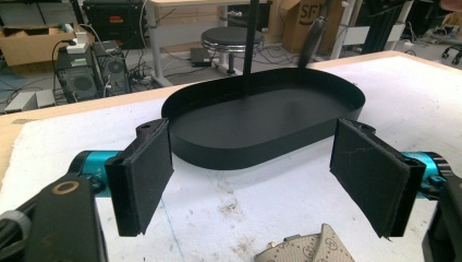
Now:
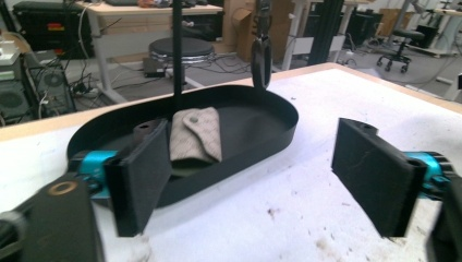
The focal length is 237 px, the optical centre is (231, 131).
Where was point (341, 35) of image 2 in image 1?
[401, 24]
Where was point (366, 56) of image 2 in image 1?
[429, 47]
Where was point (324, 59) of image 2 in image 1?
[380, 49]
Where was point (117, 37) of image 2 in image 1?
[170, 28]
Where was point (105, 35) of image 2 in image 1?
[159, 26]
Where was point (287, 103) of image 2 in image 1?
[352, 85]
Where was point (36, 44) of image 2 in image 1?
[100, 35]
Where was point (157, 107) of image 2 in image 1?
[228, 85]
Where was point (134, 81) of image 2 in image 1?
[182, 70]
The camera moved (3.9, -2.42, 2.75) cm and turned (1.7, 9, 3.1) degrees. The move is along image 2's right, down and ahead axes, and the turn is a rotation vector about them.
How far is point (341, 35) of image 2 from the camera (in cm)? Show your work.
In image 1: (401, 24)
Lens distortion: small
With the camera's turn undone = (401, 24) rotated by (-1.7, -9, -3.1) degrees = (343, 34)
Shift in x = 343 - 341 = 2 px, too small to triangulate
Depth ≈ 259.5 cm
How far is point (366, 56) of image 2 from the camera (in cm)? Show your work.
In image 1: (429, 47)
Lens distortion: small
With the camera's turn undone = (429, 47) rotated by (-1.7, -9, -3.1) degrees = (367, 55)
Shift in x = 367 - 366 = 1 px, too small to triangulate
Depth ≈ 352.3 cm
